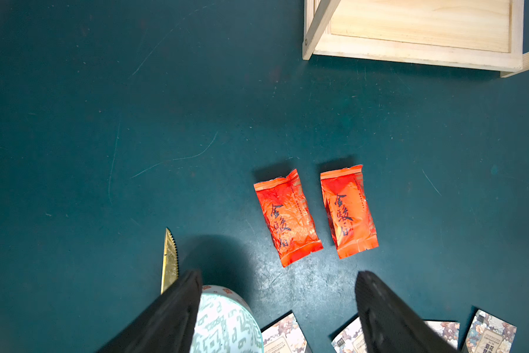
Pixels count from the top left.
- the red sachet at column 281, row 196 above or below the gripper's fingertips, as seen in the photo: above
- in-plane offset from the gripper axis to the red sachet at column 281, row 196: 0.2 cm right; 3.9 cm down
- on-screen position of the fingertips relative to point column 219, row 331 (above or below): above
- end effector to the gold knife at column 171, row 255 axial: 10.4 cm
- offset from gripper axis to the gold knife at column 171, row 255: 12.7 cm left; 10.1 cm down
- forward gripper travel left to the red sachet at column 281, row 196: 12.7 cm
